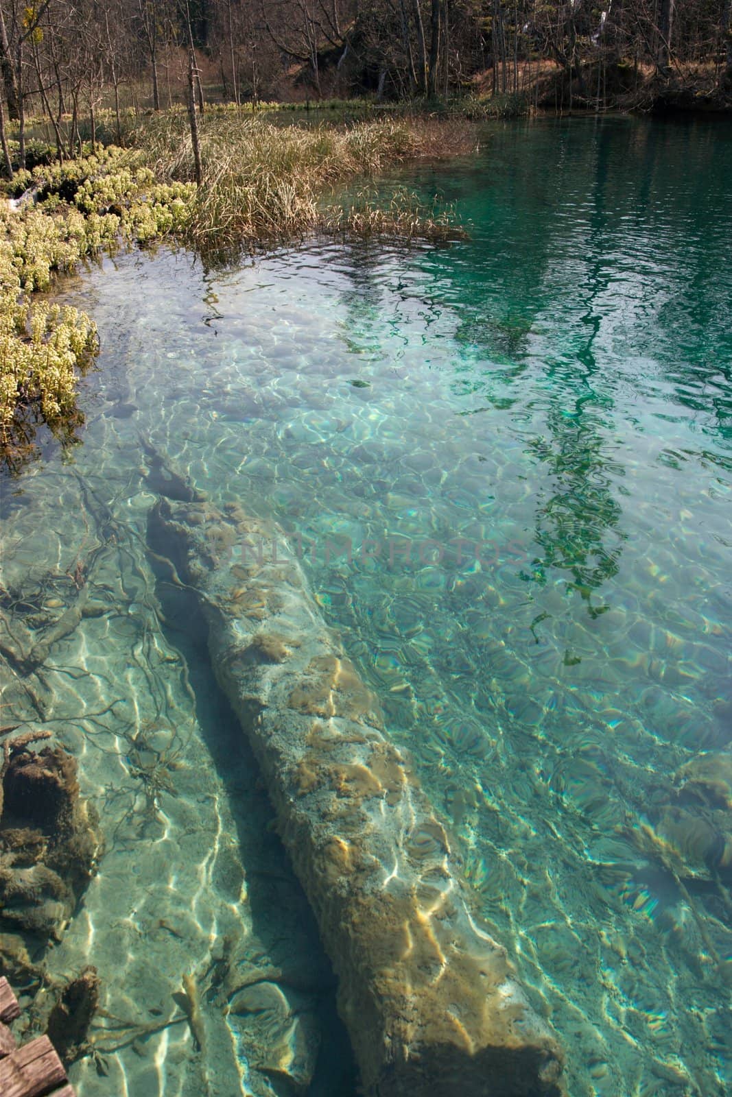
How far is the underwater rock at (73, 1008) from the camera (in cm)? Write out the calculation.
Edge pixels: (91, 966), (64, 1063)
Real size ~ 40.1 cm
Apparent size = sqrt((91 - 64)**2 + (1063 - 966)**2) = 101 px
Focal length ~ 690 px
Distance = focal length * real size / apparent size = 690 * 40.1 / 101 = 274.0 cm
